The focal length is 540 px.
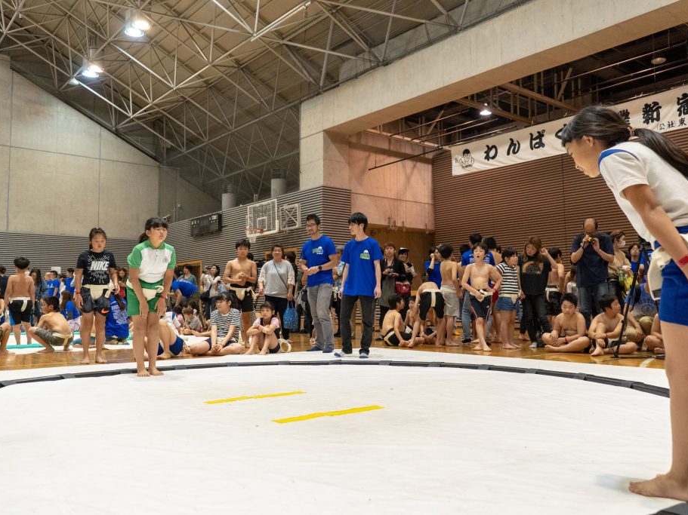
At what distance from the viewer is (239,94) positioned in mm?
16771

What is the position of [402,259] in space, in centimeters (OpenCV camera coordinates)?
(101, 3, 939)

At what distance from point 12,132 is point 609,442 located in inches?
791

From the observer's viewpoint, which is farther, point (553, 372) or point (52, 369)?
point (52, 369)

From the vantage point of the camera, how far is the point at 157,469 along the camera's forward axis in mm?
1988

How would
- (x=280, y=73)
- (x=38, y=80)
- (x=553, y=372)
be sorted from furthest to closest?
(x=38, y=80) → (x=280, y=73) → (x=553, y=372)

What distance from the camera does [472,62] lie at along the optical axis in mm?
10519

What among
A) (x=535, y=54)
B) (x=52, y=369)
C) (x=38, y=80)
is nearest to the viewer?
(x=52, y=369)

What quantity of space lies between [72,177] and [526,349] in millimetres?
16920

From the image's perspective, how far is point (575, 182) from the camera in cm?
1329

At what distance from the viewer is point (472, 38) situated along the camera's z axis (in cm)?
1056

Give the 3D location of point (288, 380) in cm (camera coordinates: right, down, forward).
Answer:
(-45, 100, 446)

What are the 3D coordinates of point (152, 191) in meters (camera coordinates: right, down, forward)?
(-7.10, -2.45, 20.48)

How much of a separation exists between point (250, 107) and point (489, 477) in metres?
16.4

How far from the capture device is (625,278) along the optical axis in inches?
289

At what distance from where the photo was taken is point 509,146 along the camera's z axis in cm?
1175

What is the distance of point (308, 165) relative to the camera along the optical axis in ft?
47.9

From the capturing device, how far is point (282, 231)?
15.6 metres

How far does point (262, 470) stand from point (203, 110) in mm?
16606

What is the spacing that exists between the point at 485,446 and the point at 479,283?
536cm

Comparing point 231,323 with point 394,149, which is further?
point 394,149

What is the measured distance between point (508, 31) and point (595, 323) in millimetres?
5942
